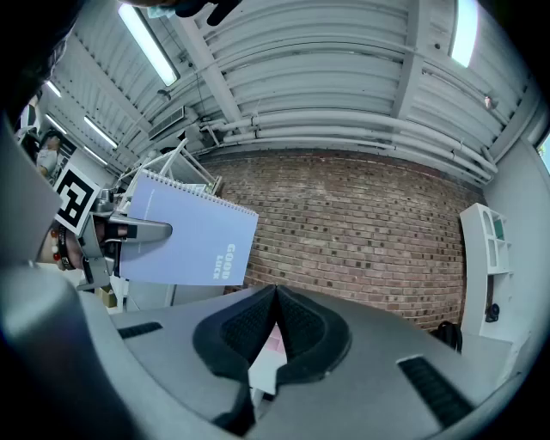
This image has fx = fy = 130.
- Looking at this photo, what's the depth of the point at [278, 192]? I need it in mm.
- 1259 millimetres
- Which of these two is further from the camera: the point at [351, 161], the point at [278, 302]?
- the point at [351, 161]
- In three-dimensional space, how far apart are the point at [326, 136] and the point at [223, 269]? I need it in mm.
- 1487 millimetres
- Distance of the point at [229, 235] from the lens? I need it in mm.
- 275 millimetres
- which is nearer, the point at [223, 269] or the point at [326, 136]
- the point at [223, 269]
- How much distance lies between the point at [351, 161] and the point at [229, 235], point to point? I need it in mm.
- 1448 millimetres
